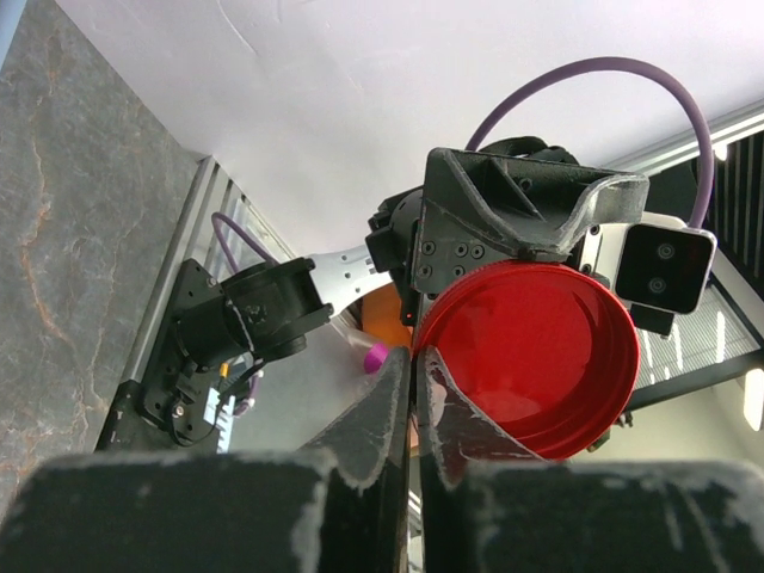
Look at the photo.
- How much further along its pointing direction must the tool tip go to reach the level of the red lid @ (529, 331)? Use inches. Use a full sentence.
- Measured along the approach axis, the fingertips are short of the red lid @ (529, 331) by 0.3in.
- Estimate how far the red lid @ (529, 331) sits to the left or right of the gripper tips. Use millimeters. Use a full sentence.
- The left/right displacement of the red lid @ (529, 331) relative to the tool tip is 35mm right.
